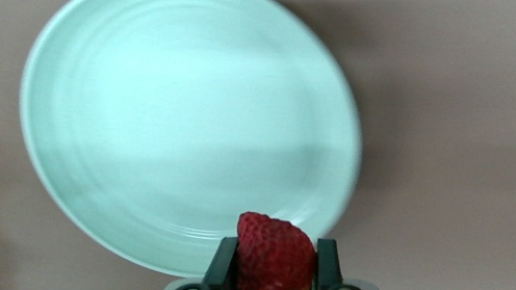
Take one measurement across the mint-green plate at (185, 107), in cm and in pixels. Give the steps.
Physical span ≈ 19.6 cm
Opposite edges: (34, 167), (339, 68)
Span in the image = √((339 − 34)² + (167 − 68)²) = 321 px
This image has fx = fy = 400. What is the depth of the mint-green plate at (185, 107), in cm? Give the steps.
Depth = focal length × physical span ÷ span in the image = 400 × 19.6 ÷ 321 = 24.4 cm
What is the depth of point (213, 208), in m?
0.273
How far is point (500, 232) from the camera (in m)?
0.275
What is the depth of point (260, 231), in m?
0.149
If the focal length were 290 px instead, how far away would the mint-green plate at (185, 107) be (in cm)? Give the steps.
Depth = focal length × physical span ÷ span in the image = 290 × 19.6 ÷ 321 = 17.7 cm
